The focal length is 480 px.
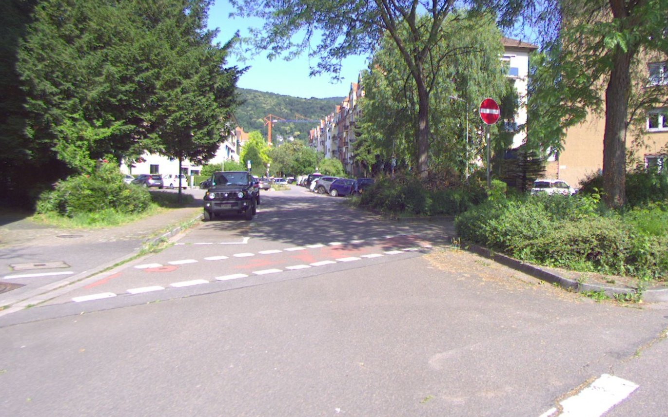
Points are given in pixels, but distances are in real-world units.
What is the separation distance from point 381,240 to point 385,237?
0.37 m

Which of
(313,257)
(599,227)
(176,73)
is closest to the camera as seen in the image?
(599,227)

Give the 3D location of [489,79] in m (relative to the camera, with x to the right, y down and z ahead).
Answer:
(12.59, -10.07, 38.78)

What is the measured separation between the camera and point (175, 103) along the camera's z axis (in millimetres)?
16757

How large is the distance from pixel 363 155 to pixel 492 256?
2198 inches

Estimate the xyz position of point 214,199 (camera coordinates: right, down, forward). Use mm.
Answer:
(-4004, -287, 16211)

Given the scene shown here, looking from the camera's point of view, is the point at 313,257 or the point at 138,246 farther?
the point at 138,246

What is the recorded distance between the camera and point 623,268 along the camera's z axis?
711cm

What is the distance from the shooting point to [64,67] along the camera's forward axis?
15.4 meters

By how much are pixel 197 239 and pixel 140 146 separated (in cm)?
1048

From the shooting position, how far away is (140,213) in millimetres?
15954

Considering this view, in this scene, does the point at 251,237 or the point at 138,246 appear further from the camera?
the point at 251,237

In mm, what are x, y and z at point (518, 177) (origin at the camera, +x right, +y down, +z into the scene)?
(17776, -2930, 46906)

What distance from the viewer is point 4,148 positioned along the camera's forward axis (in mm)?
15585

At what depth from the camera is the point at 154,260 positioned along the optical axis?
8.47 m

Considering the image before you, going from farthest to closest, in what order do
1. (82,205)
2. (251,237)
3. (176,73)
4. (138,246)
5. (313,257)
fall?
(176,73) → (82,205) → (251,237) → (138,246) → (313,257)

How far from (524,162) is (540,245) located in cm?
4044

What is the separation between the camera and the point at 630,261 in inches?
280

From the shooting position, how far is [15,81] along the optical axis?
14.8 metres

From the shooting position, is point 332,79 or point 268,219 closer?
point 332,79

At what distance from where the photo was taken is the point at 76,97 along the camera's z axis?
15415 mm

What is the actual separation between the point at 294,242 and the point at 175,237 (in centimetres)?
314

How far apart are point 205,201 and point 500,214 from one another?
399 inches
